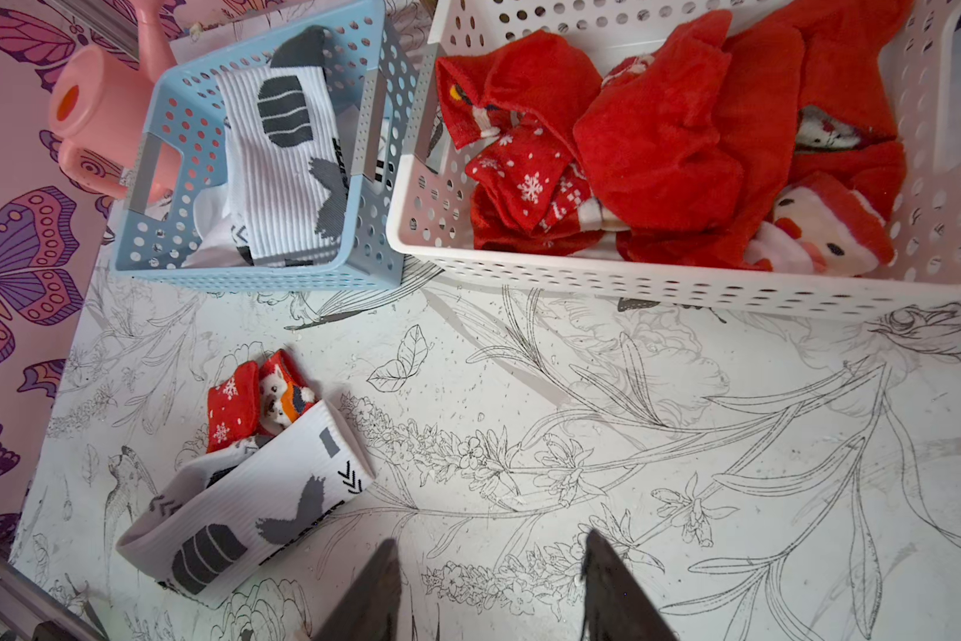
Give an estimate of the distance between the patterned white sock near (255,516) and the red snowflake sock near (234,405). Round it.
approximately 0.10 meters
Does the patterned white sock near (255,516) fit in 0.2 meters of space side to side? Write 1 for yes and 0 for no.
1
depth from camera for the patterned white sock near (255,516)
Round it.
approximately 0.34 meters
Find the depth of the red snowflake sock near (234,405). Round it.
approximately 0.37 meters
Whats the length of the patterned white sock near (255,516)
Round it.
approximately 0.21 meters
